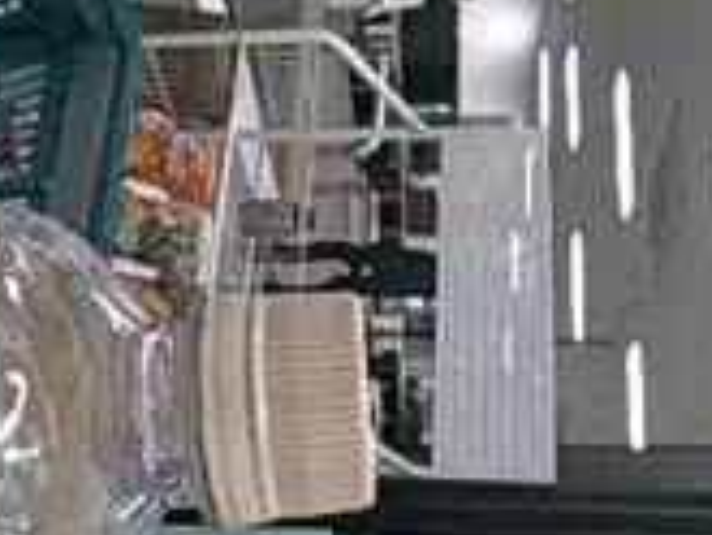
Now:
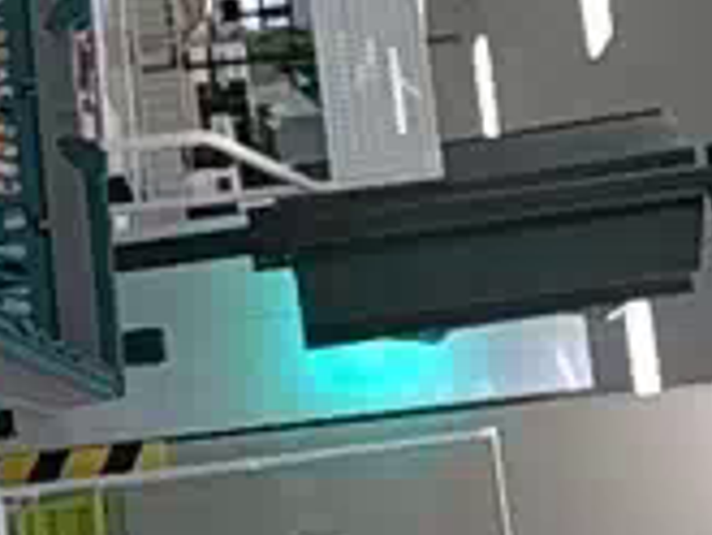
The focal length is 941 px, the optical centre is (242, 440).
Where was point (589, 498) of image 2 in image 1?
out of view
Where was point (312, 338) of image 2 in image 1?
out of view
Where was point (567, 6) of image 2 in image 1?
out of view
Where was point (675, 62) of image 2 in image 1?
out of view
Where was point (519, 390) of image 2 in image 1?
out of view
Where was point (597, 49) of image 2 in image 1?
out of view
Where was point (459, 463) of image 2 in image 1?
out of view
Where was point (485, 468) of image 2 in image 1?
out of view
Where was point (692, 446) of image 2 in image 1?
out of view
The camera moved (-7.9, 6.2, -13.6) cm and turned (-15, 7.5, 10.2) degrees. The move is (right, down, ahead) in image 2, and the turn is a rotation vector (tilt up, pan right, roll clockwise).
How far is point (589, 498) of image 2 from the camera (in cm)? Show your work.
In image 1: out of view, so can't triangulate
Depth ≈ 228.1 cm
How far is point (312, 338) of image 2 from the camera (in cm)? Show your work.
In image 1: out of view, so can't triangulate
Depth ≈ 173.5 cm
